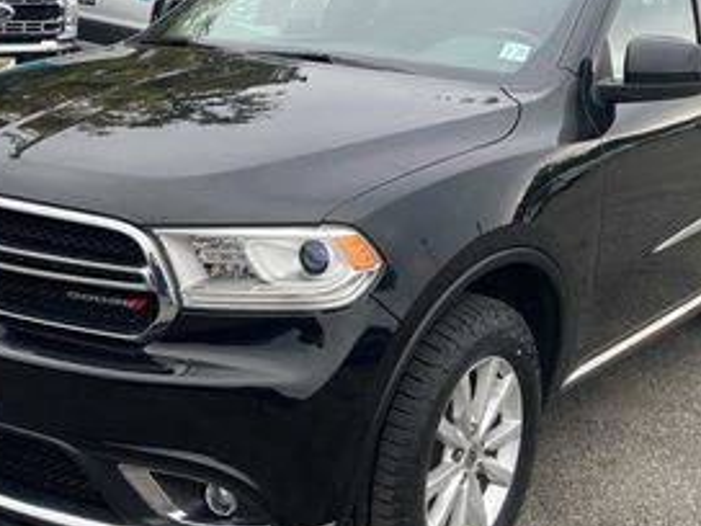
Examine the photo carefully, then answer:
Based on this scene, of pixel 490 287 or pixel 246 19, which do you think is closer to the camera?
pixel 490 287

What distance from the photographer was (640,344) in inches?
168

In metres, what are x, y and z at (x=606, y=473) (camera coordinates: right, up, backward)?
(0.80, -0.65, -4.19)

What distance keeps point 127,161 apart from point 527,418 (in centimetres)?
124

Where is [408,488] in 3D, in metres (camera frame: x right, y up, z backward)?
(0.13, -0.50, -3.01)

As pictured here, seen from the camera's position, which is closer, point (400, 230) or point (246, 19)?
point (400, 230)

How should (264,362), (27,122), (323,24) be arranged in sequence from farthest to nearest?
(323,24)
(27,122)
(264,362)

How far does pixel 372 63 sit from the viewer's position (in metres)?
3.90

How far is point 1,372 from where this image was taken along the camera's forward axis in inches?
114

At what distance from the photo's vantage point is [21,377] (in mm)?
2879

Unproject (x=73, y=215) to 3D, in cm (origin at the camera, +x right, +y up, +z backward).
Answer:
(-60, 10, -287)

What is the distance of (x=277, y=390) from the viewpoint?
9.08 feet

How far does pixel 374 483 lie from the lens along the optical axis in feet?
9.80

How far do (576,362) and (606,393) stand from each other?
114 centimetres

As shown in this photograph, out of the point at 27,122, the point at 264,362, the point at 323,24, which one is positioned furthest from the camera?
the point at 323,24

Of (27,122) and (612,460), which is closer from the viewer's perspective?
(27,122)

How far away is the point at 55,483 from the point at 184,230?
65 cm

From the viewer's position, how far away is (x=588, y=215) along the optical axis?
367cm

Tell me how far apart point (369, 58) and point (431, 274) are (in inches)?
45.9

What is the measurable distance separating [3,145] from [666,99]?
6.28 ft

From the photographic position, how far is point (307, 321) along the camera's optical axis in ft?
9.23

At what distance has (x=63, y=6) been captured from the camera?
9.80 metres

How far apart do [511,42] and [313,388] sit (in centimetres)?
154
